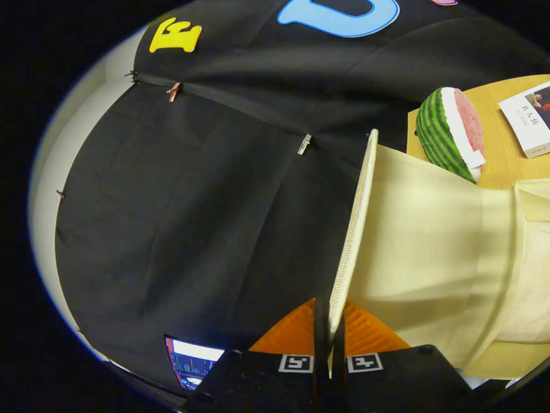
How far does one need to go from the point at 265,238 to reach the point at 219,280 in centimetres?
25.7

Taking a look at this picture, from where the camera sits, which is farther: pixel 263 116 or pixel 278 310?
pixel 263 116

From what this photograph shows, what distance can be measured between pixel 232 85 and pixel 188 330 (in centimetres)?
115.1

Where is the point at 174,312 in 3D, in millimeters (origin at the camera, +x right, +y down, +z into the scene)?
(-442, 457, 644)

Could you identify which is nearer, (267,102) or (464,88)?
(464,88)

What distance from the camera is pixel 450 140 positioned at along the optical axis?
268 mm

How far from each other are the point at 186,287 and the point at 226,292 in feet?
0.536

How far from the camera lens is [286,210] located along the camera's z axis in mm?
799

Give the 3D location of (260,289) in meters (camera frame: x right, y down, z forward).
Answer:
(-0.074, 0.359, 0.729)

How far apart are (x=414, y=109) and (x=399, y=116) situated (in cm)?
7.4

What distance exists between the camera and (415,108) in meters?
0.539

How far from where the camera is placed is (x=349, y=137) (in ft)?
2.681

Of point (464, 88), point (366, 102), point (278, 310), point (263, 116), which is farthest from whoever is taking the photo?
point (263, 116)

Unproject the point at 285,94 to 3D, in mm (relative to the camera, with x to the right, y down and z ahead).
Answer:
(9, -525, 724)

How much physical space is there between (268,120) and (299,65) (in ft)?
1.024

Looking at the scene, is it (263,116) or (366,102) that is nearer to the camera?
(366,102)

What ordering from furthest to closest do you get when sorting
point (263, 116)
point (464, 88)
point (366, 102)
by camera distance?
point (263, 116) > point (366, 102) > point (464, 88)

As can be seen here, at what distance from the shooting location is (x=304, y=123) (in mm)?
841

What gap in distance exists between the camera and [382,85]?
524 millimetres

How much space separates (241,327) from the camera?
26.91 inches

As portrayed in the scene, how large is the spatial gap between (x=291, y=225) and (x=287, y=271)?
8.23 inches

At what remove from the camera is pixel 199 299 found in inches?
26.63

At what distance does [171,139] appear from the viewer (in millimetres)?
736
